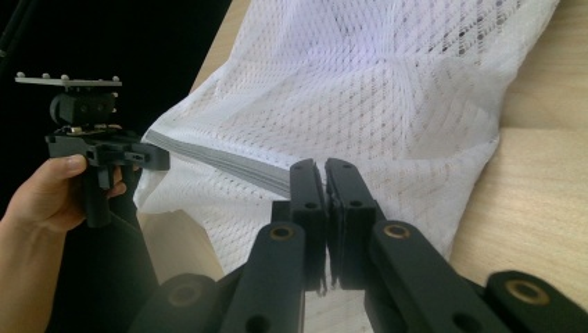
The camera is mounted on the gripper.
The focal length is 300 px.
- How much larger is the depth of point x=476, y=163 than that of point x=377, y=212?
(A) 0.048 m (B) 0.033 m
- (B) 0.033 m
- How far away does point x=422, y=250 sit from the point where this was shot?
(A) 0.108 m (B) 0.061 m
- (B) 0.061 m
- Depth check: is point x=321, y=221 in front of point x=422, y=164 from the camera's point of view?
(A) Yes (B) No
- (A) Yes
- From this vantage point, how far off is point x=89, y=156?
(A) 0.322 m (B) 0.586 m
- (A) 0.322 m
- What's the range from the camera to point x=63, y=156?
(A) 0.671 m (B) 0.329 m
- (B) 0.329 m
